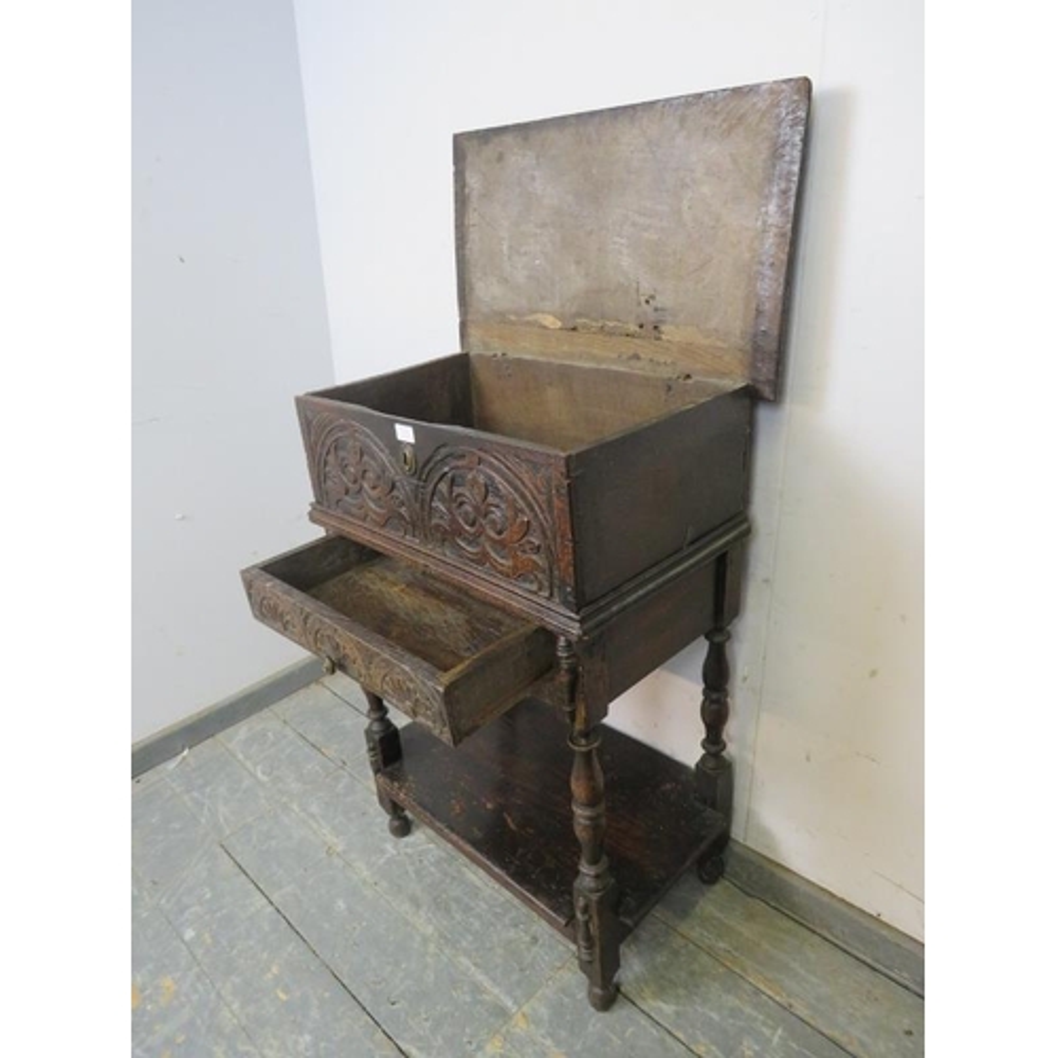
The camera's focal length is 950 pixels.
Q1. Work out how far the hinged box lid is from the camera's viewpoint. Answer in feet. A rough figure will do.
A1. 5 feet

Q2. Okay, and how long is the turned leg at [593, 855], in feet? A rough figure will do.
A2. 2 feet

